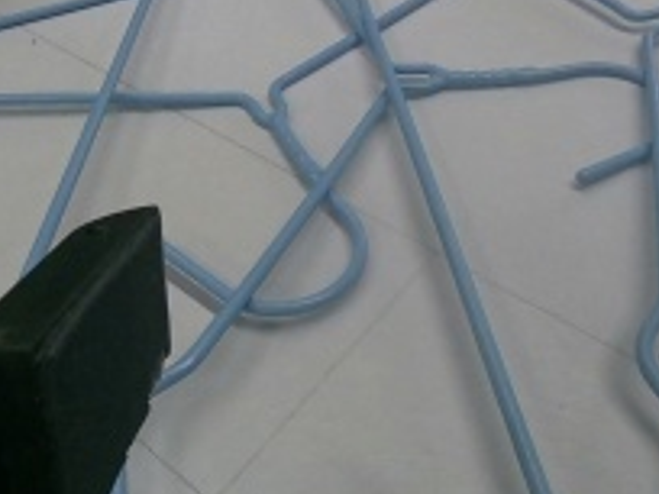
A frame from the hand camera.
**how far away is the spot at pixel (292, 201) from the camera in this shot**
Judging by eye, the spot at pixel (292, 201) is 223 millimeters from the camera.

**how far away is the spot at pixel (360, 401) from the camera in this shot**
The range from the camera to the spot at pixel (360, 401) is 179 millimeters.

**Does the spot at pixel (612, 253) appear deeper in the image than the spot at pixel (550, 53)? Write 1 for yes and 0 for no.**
0

